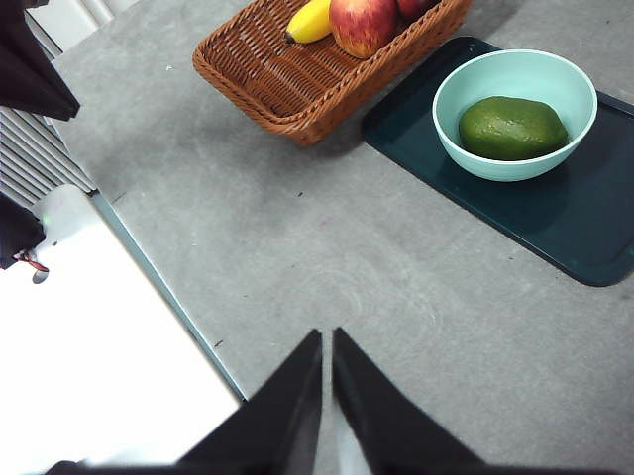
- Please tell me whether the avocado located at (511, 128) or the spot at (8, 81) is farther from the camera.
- It's the avocado located at (511, 128).
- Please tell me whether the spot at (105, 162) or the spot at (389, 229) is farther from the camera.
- It's the spot at (105, 162).
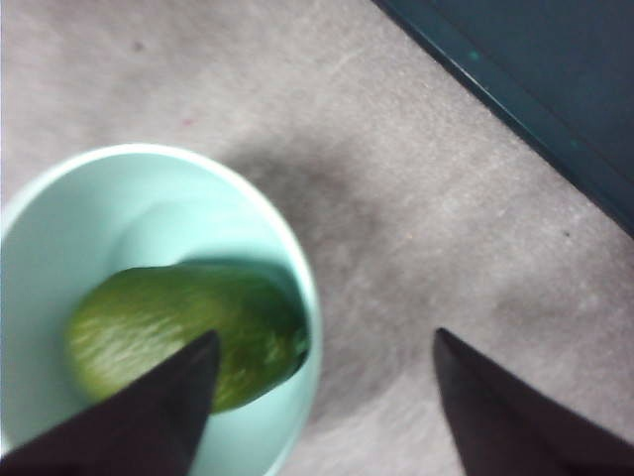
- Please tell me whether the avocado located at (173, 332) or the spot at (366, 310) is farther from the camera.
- It's the spot at (366, 310).
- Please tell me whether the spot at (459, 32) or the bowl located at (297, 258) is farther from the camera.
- It's the spot at (459, 32).
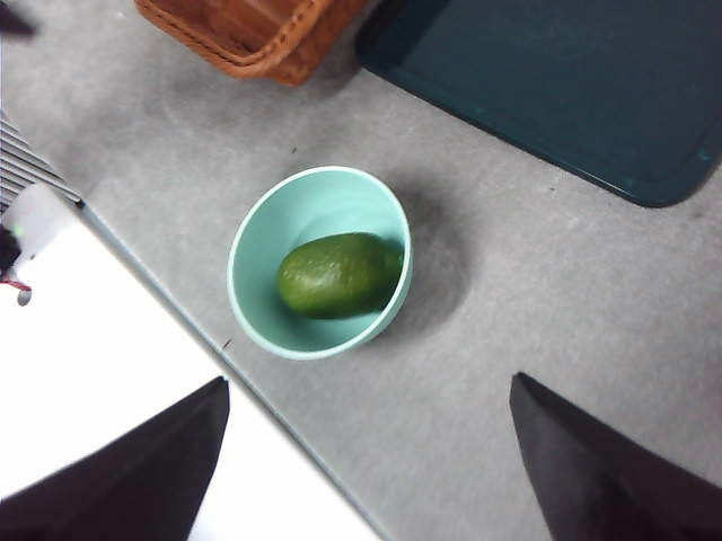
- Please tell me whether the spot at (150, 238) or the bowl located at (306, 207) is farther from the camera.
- It's the spot at (150, 238).
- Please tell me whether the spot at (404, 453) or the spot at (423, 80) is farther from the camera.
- It's the spot at (423, 80).
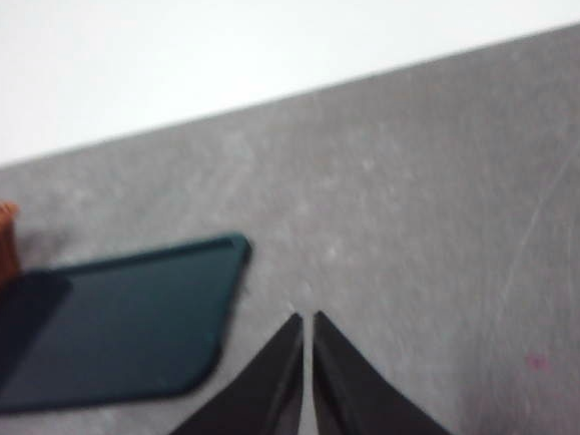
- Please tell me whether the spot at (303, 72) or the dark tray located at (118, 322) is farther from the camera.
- It's the spot at (303, 72).
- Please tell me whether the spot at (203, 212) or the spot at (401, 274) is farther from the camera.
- It's the spot at (203, 212).
